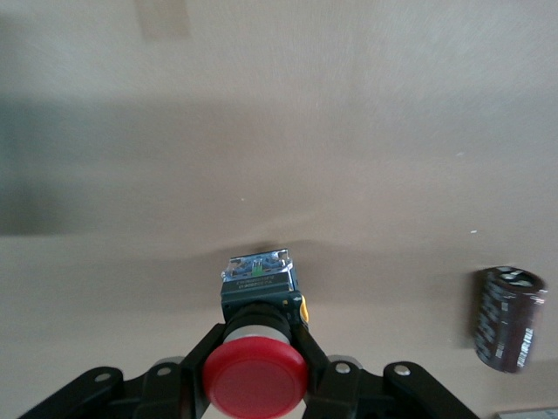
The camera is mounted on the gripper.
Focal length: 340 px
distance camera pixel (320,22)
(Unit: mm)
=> 163mm
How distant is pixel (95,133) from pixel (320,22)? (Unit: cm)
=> 12.7cm
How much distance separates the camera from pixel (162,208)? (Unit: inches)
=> 7.5in
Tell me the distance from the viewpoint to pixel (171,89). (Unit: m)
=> 0.170m
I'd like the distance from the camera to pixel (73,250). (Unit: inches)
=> 7.7in
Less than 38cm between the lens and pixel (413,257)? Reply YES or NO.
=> YES
